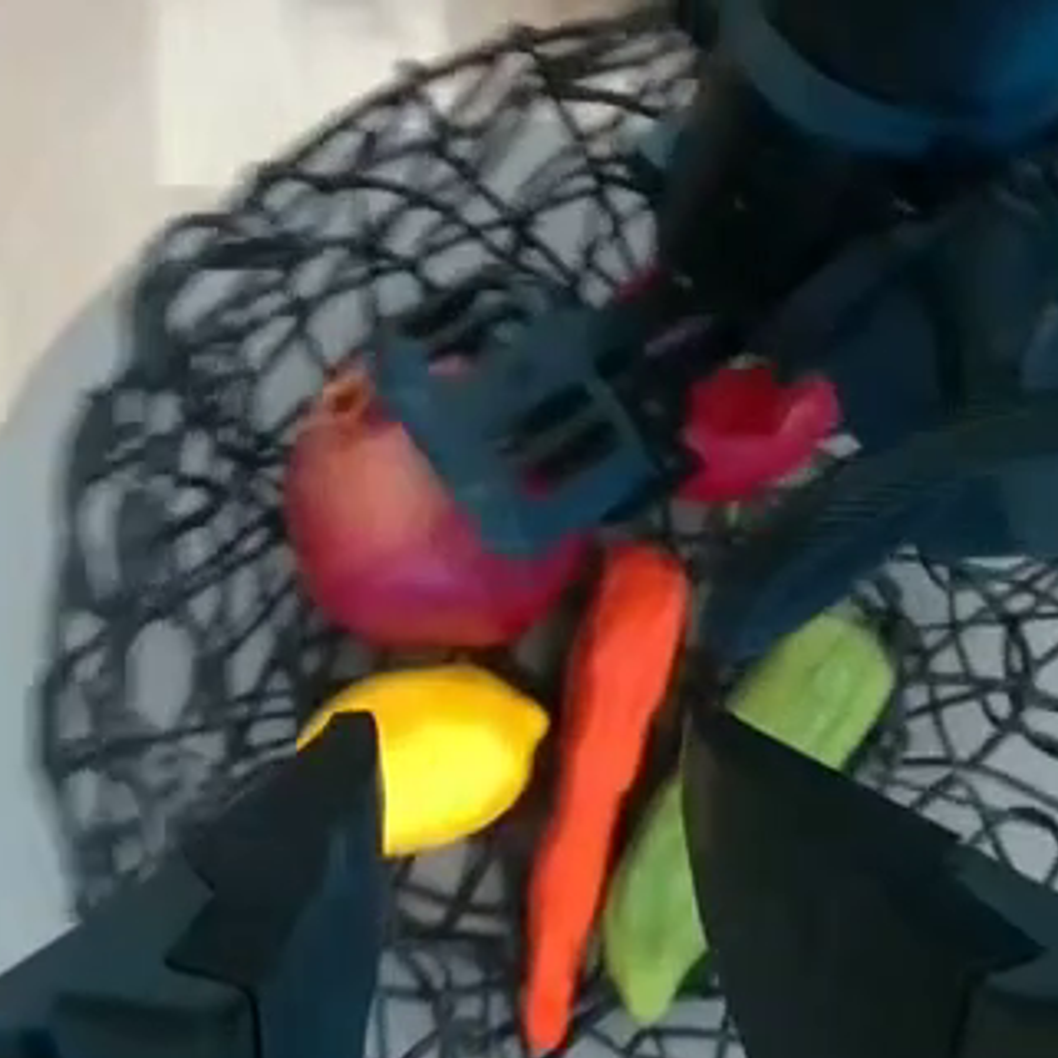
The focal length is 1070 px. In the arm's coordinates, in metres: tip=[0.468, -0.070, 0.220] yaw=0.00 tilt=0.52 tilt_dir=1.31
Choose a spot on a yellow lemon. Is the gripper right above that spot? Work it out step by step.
Yellow lemon: at (426, 756)
Spot straight below the gripper: (357, 750)
Gap right in the picture ≈ 0.012 m
Gap up in the picture ≈ -0.001 m
Picture right, in the arm's axes = (cos(yaw), sin(yaw)) = (cos(0.00), sin(0.00)) = (1.000, 0.000)
Picture up, in the arm's axes = (-sin(yaw), cos(yaw)) = (0.000, 1.000)
Move = gap right · picture right + gap up · picture up = 0.012 · (1.000, 0.000) + (-0.001) · (0.000, 1.000) = (0.012, -0.001) m
New position = tip + move = (0.468, -0.070) + (0.012, -0.001) = (0.480, -0.071) m
Length of the move = √(0.012² + (-0.001)²) = 0.012 m
Lined up (within 0.02 m)? 0.012 < 0.02, so yes
